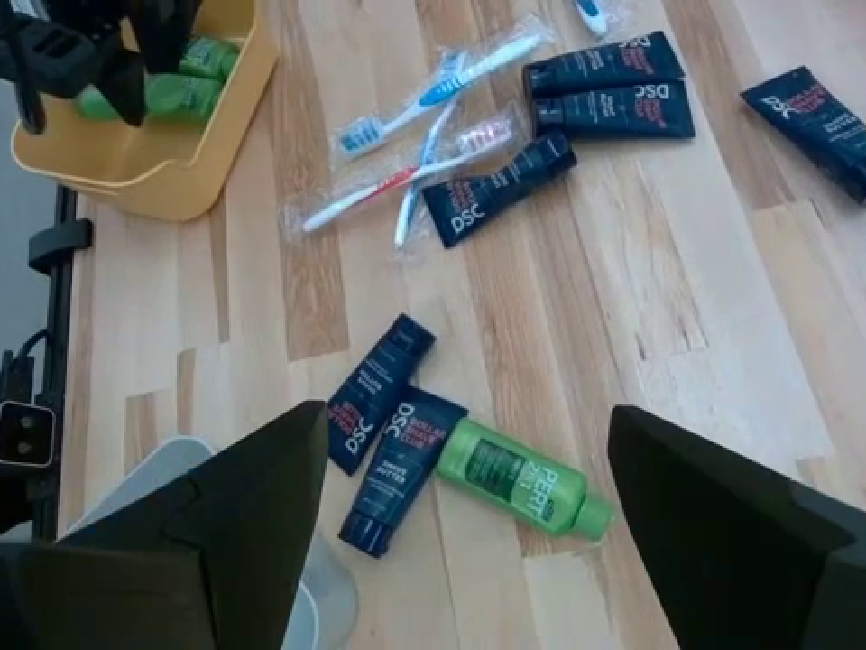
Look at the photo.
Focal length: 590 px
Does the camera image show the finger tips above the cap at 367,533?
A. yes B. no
A
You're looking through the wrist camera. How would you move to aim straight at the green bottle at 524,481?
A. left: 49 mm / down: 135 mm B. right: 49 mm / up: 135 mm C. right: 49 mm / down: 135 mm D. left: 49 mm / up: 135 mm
C
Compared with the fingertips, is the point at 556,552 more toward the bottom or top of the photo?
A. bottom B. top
A
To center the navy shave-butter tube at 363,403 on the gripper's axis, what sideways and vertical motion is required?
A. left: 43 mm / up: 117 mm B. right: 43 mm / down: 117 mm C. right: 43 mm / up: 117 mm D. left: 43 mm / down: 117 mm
D
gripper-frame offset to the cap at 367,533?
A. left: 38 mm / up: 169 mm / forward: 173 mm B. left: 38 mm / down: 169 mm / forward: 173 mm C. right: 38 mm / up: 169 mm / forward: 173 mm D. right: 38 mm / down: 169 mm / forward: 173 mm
B
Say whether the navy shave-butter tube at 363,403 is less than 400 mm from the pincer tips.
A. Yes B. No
A
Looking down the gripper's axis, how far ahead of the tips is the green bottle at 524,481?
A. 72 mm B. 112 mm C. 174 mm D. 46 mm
C
